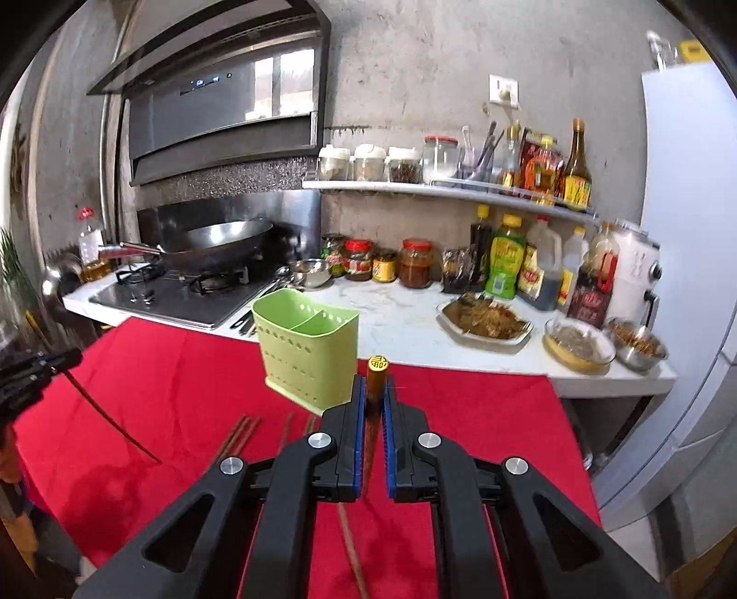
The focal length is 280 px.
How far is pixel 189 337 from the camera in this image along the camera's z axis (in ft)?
1.69

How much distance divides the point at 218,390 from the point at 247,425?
0.313 ft

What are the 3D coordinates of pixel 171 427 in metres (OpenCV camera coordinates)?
(-0.291, 0.163, 0.313)

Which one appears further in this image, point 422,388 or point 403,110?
point 403,110

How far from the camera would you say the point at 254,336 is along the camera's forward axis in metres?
0.55

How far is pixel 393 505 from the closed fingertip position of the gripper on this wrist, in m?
0.21

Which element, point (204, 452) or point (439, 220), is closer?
point (204, 452)

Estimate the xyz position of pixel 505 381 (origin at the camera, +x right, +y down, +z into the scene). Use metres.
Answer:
(0.228, 0.114, 0.442)

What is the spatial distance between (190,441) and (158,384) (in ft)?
0.52

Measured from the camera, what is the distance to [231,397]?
0.39m

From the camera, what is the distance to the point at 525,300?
2.448 feet

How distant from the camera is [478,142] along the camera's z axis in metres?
0.58

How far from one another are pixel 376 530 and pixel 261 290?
66.4 cm

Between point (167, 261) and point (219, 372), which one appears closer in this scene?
point (219, 372)

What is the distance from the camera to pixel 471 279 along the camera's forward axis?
776 millimetres

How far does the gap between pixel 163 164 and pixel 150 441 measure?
1.04m

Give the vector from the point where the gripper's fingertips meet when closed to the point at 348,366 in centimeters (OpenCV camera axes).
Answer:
(-3.2, 3.1, 24.6)

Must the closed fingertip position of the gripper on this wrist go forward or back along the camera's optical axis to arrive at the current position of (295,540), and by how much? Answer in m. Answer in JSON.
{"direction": "back", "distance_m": 0.086}

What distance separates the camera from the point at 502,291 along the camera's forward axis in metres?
0.76

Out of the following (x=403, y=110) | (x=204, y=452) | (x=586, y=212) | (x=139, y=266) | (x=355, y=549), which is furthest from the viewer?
(x=139, y=266)

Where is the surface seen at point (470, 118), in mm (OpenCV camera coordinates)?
(276, -551, 621)

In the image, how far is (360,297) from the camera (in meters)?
0.74

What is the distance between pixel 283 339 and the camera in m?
0.35

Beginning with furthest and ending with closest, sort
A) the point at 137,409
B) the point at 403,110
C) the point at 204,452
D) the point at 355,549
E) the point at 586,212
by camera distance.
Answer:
the point at 403,110, the point at 586,212, the point at 137,409, the point at 204,452, the point at 355,549

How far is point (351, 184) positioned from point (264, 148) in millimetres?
346

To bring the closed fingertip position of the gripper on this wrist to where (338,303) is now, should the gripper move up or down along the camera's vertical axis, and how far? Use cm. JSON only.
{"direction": "up", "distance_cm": 6.5}

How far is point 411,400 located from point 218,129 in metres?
0.96
